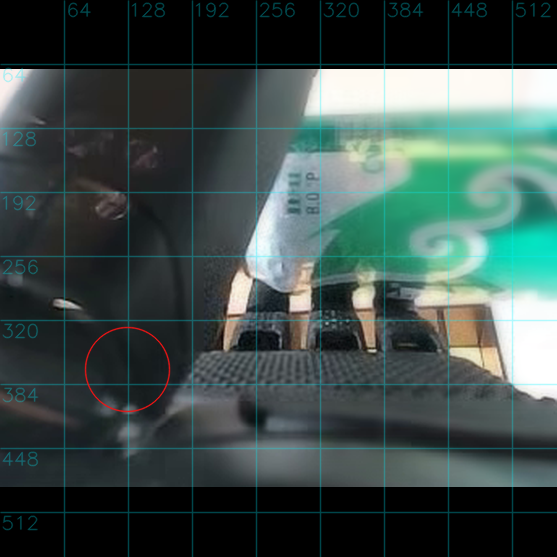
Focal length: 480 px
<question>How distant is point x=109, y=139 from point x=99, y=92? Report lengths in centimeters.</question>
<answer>0.6</answer>
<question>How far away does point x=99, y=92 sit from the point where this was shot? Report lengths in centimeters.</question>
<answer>5.3</answer>
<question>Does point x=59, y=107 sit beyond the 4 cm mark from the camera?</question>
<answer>yep</answer>
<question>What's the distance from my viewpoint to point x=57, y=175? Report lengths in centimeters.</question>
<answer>5.0</answer>
